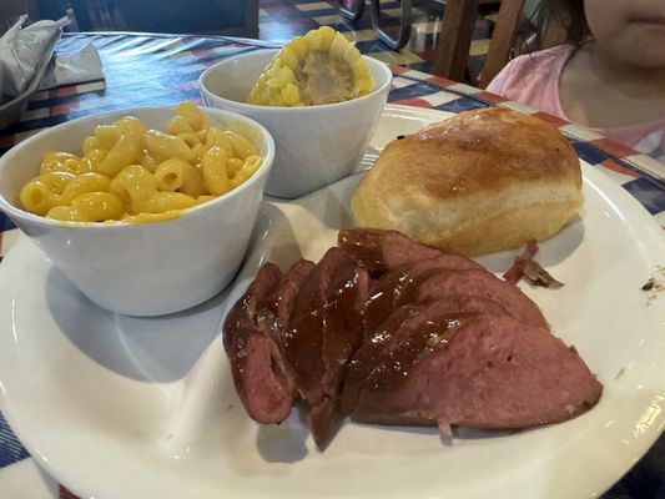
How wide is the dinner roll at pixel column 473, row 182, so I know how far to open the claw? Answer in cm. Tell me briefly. The dinner roll at pixel column 473, row 182: about 6.3 cm.
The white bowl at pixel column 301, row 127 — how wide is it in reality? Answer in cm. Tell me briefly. Maybe 8.7 cm.
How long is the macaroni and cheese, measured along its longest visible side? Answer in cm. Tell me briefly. 10.1 cm, roughly.
